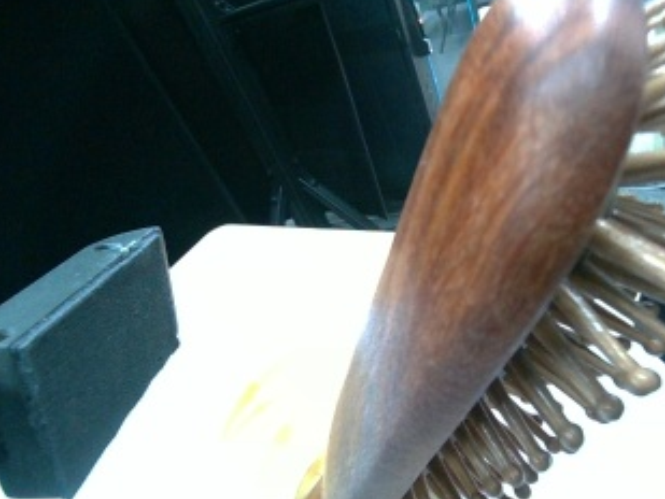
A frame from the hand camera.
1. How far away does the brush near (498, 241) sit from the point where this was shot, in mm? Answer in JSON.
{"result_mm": 46}
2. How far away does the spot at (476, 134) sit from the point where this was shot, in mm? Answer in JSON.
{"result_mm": 48}
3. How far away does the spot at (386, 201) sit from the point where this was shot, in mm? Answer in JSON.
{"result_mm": 1454}
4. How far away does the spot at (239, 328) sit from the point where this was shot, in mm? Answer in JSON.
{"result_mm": 375}
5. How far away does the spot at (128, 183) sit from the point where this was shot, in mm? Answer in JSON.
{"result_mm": 1185}
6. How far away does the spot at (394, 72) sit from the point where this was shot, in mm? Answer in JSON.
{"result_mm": 1303}
